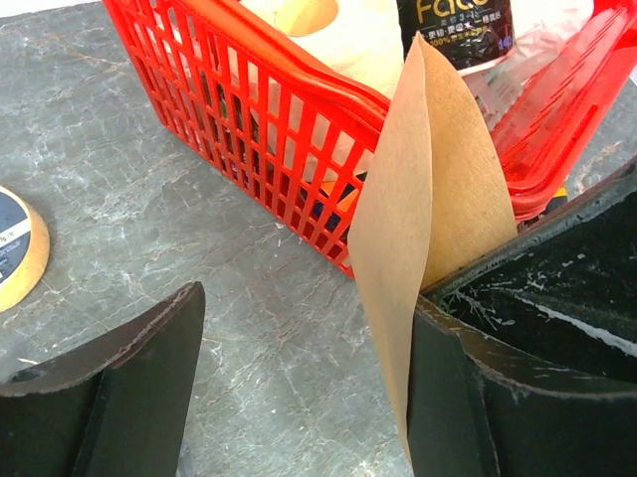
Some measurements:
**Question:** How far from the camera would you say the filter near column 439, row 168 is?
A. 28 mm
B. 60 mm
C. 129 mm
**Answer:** C.

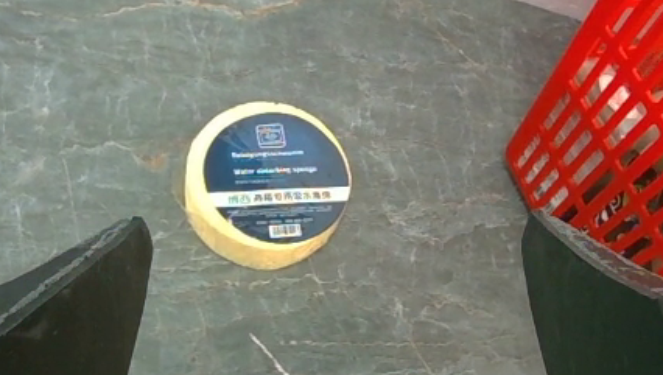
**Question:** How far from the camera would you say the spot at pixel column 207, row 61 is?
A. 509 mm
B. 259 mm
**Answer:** A.

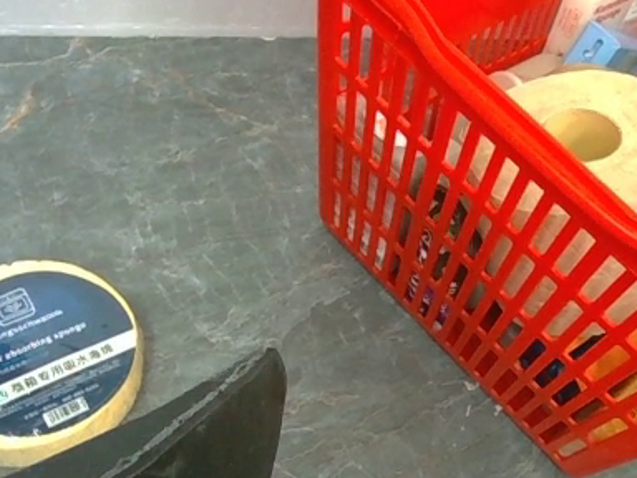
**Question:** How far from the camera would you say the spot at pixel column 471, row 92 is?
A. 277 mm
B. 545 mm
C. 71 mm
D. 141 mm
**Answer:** A.

